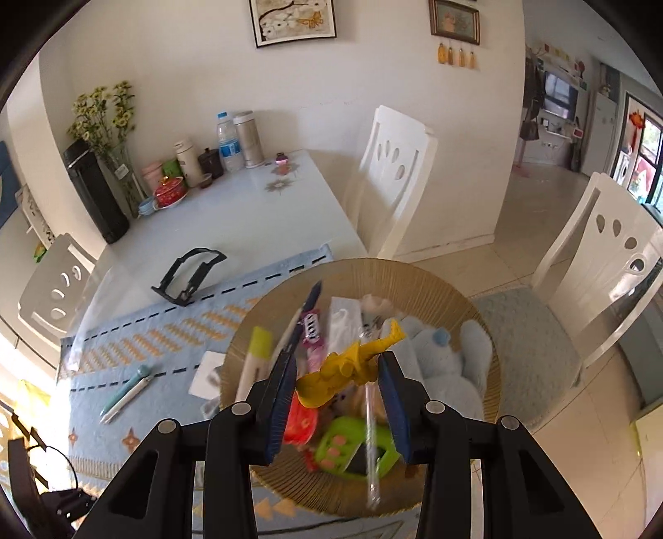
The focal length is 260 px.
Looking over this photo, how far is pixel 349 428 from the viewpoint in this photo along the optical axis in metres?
0.173

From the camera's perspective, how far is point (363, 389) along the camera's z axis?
0.625 ft

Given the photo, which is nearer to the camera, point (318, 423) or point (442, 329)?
point (318, 423)

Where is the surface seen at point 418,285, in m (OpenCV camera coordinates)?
(0.094, -0.009, 0.278)

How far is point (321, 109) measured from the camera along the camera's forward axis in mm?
718

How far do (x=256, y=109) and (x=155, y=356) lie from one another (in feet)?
2.571

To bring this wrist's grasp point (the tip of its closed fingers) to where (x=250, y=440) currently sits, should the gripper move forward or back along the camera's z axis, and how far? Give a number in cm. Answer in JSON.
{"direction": "back", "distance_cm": 6.5}

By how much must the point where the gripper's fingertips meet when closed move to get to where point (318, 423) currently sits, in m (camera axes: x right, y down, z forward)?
(-0.014, 0.067, 0.056)

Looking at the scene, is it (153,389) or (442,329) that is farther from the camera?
(153,389)

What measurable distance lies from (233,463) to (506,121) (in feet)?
4.873

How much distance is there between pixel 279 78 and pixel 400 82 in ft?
1.441

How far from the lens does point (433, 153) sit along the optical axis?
16.84 inches

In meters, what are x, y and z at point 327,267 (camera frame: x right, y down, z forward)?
(-0.009, -0.032, 0.302)

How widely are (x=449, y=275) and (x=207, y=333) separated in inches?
52.37

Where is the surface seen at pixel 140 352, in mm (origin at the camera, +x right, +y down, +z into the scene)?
(-328, 99, 332)

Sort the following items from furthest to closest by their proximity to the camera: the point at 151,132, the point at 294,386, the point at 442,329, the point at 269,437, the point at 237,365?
the point at 151,132, the point at 237,365, the point at 442,329, the point at 294,386, the point at 269,437

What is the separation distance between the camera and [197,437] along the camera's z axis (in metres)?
0.065

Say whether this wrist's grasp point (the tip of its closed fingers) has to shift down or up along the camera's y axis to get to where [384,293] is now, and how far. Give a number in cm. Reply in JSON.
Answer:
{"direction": "up", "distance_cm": 3.7}

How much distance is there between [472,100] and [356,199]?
2.433ft

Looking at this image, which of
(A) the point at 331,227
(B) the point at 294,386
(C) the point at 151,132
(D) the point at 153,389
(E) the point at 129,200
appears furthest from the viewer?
(E) the point at 129,200

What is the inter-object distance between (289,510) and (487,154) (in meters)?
1.466

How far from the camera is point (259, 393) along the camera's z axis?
0.085m

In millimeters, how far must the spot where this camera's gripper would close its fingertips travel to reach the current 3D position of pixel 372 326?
122

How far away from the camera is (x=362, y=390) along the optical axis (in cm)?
19.1

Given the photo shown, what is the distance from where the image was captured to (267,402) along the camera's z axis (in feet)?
0.260

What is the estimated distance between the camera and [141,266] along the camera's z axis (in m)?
0.490

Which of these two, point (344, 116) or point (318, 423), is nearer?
point (318, 423)
